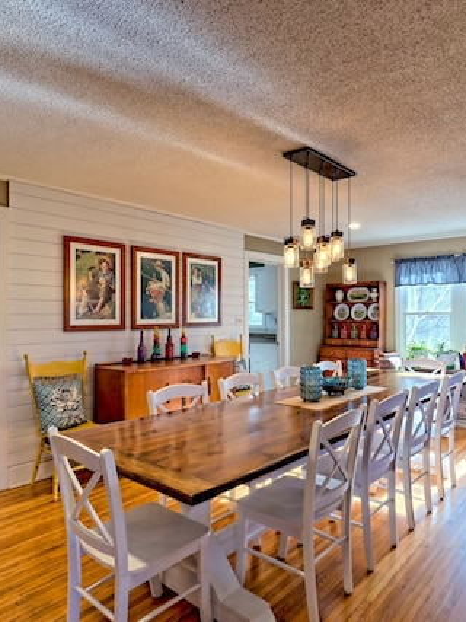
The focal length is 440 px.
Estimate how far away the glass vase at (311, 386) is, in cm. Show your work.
Edge pixels: (311, 364), (311, 402)
Actual span ≈ 24.4 cm
Apparent span = 402 - 364 = 38 px
Depth = focal length · actual span / apparent span = 440 · 24.4 / 38 = 282.5 cm
